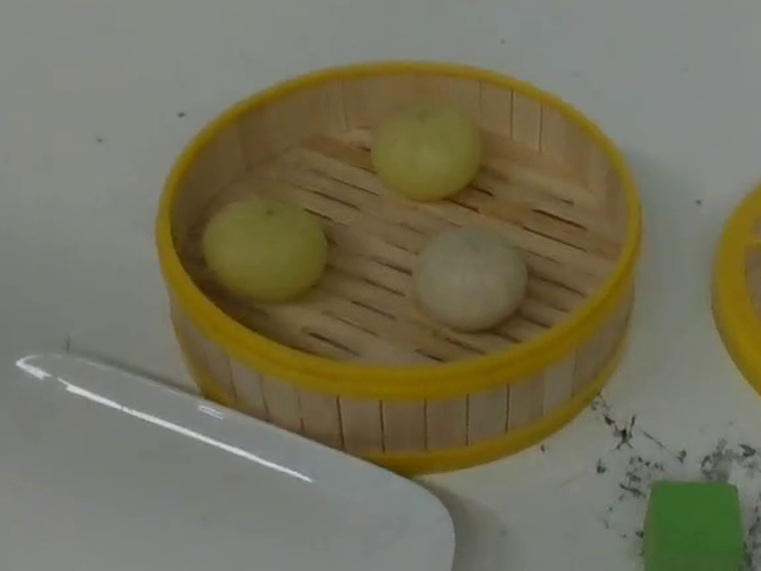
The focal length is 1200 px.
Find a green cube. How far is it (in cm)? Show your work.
Pixel: (695, 535)
Edges: (643, 539), (744, 539)
Span in the image = 744 - 643 = 101 px
Physical span ≈ 3.9 cm
Distance from the camera = focal length × physical span / span in the image = 1200 × 3.9 / 101 = 46.3 cm
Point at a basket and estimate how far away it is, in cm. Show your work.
Pixel: (424, 396)
Edges: (162, 267), (634, 267)
Span in the image = 634 - 162 = 472 px
Physical span ≈ 20.8 cm
Distance from the camera = focal length × physical span / span in the image = 1200 × 20.8 / 472 = 52.9 cm
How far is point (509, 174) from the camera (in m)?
0.64
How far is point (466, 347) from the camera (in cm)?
55.1
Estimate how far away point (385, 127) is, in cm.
60.7
